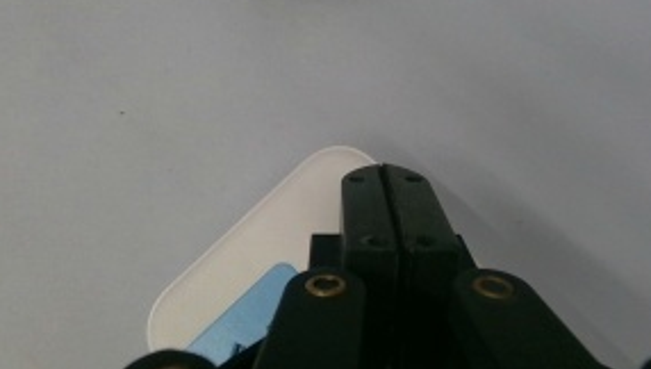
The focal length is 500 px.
> Estimate how far from the lens the point at <504, 274> is. (Unit: millimeters)
Approx. 73 millimeters
> Compare the point at <219, 342> with the point at <435, 276>: which one is closer to the camera?
The point at <435, 276>
> Looking at this photo, what's the depth of the point at <149, 294>, in millimeters?
Approx. 152 millimeters
> whether the point at <419, 51> is farther from the viewer than the point at <340, 176>
Yes or no?
Yes
